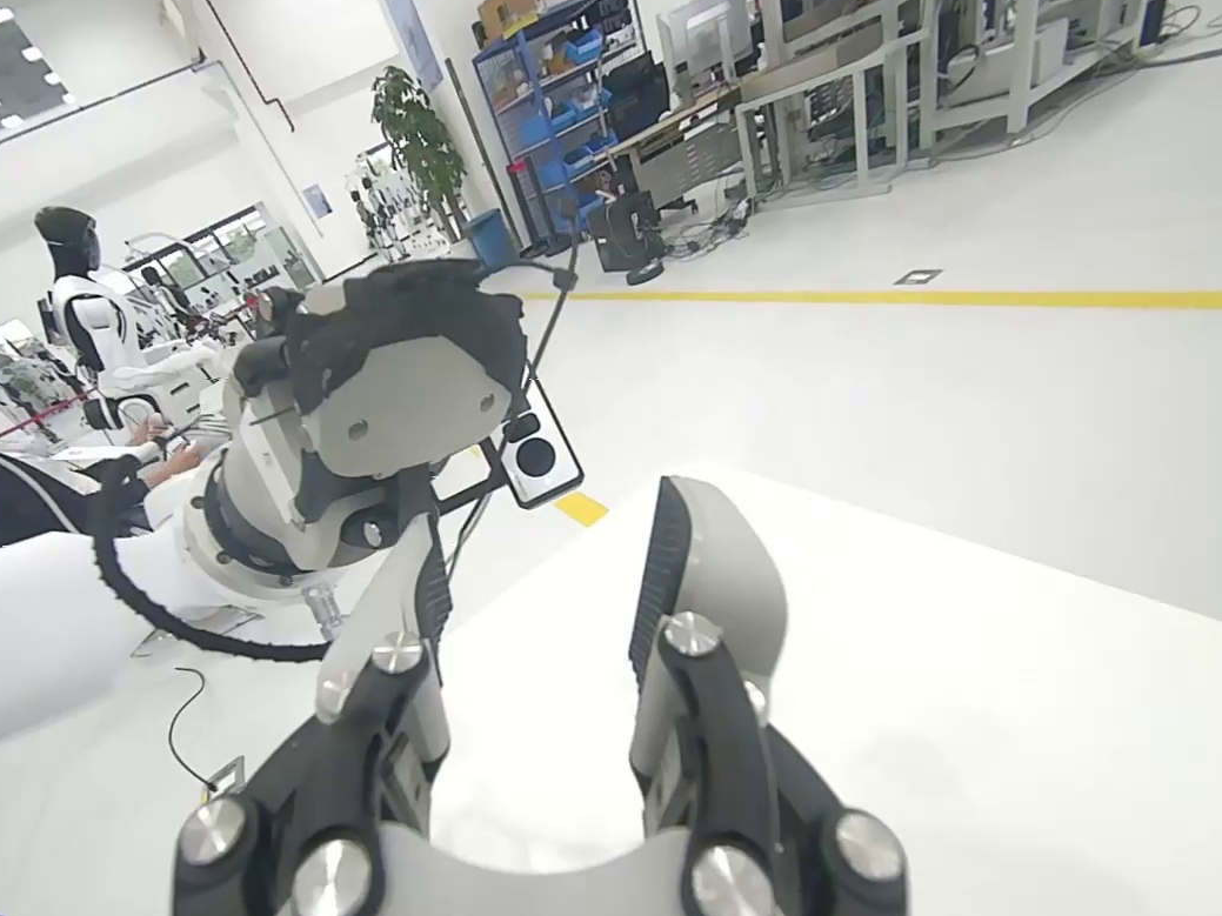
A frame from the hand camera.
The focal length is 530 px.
Input: Could you tell me whether the potted plant would fit into a gap 0.2 metres wide? (Y/N)
Output: N
